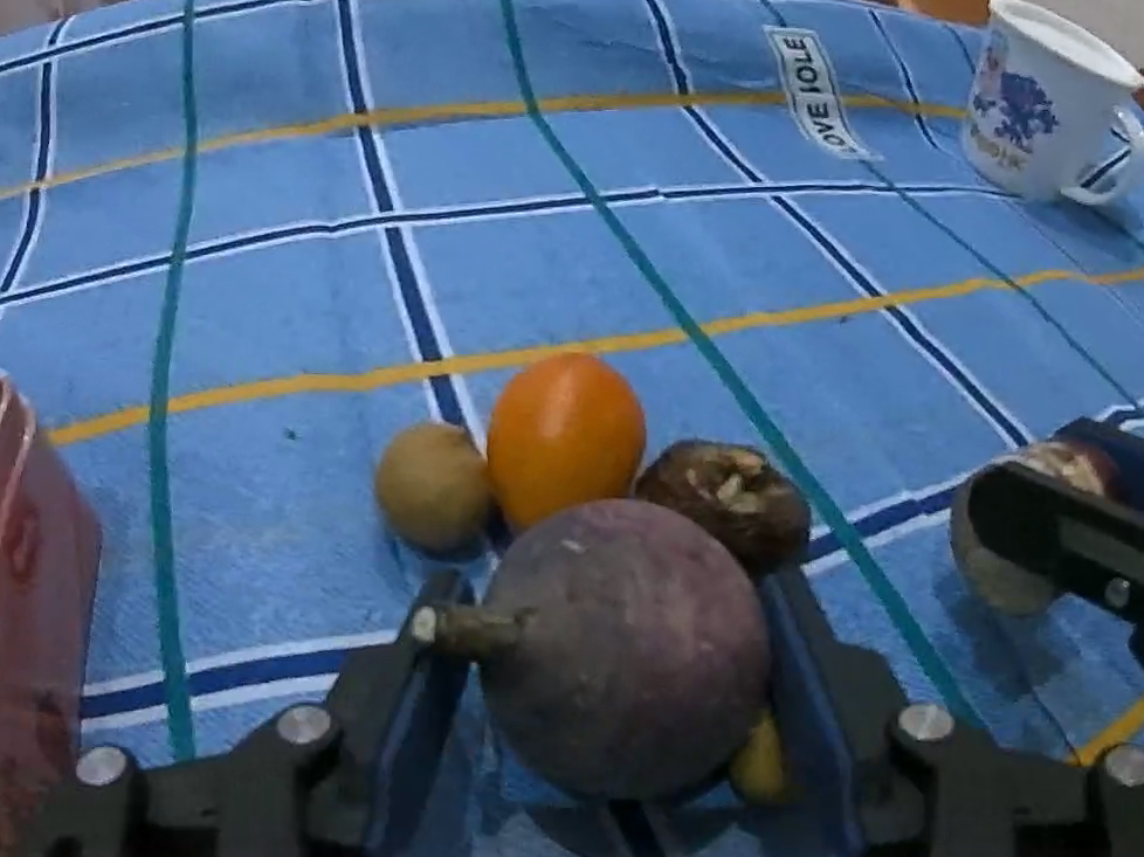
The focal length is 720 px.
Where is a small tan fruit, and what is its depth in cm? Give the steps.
Pixel: (432, 474)
Endpoints: (405, 429), (463, 546)
Size in pixels = √((463 - 405)² + (546 - 429)²) = 131 px
Physical size ≈ 2.8 cm
Distance from the camera = focal length · physical size / size in pixels = 720 · 2.8 / 131 = 15.4 cm
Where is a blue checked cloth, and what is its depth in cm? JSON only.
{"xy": [262, 226], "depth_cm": 22.7}
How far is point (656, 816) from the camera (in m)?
0.12
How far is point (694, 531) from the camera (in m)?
0.11
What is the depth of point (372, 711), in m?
0.08
